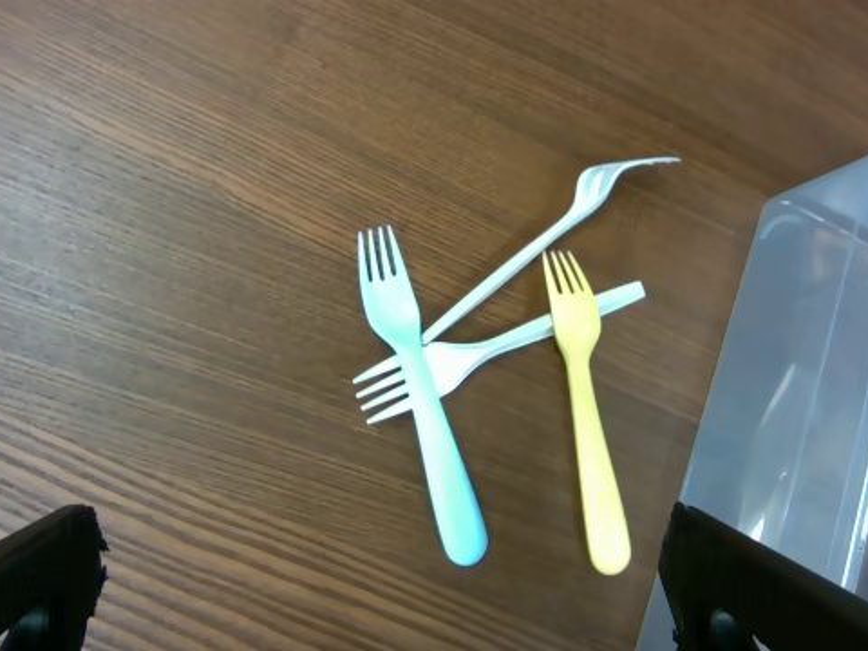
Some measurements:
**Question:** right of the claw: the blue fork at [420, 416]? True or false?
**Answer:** True

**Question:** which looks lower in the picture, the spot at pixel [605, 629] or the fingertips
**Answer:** The spot at pixel [605, 629]

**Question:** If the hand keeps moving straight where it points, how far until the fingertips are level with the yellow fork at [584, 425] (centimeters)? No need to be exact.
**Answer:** 17

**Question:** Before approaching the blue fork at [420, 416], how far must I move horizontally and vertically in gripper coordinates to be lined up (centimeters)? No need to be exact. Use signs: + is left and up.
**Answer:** -2, -8

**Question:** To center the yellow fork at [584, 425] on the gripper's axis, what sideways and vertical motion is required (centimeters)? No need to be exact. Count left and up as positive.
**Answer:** -10, -10

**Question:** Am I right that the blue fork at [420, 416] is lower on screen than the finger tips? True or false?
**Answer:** False

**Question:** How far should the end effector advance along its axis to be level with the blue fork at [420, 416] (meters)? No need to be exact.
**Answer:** 0.15

